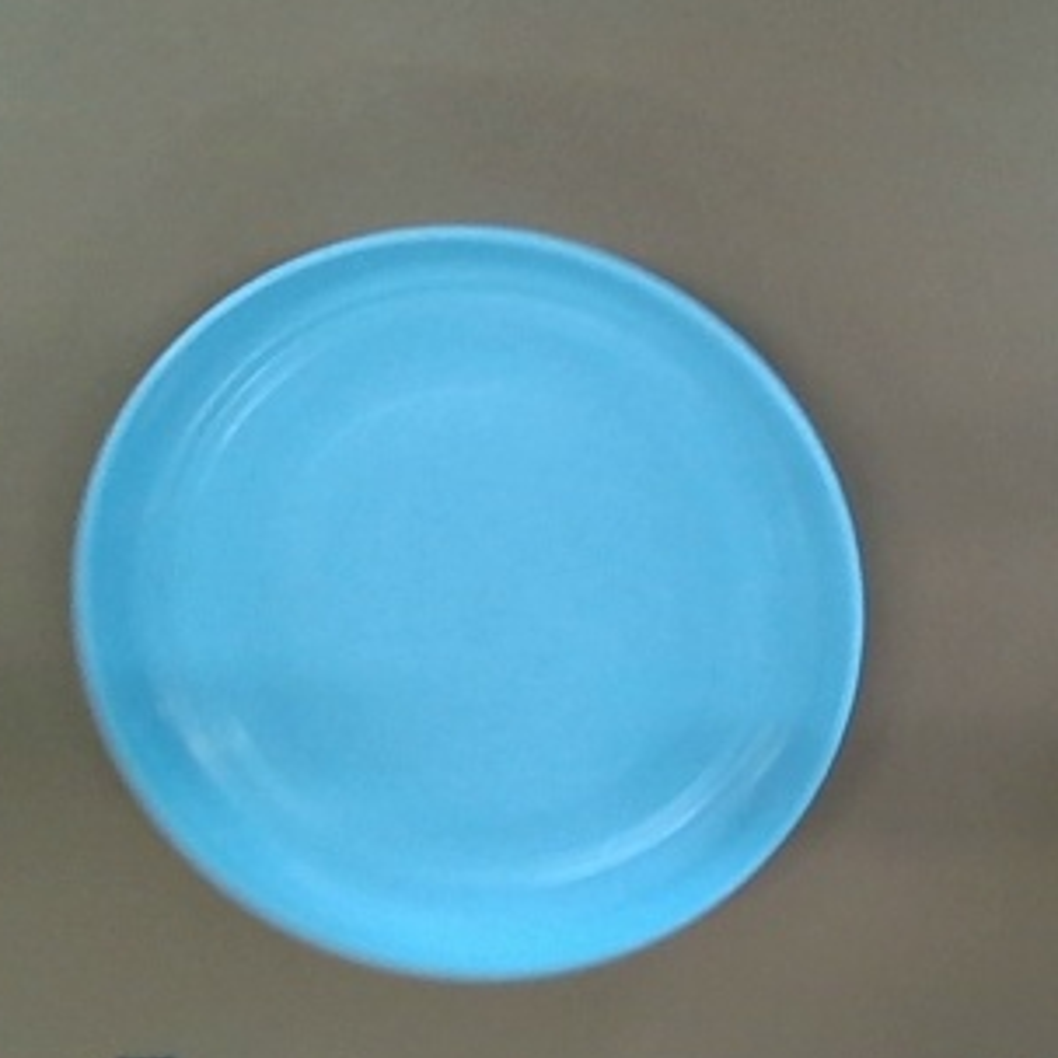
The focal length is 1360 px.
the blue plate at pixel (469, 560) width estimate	200 millimeters
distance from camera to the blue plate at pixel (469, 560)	355 millimeters
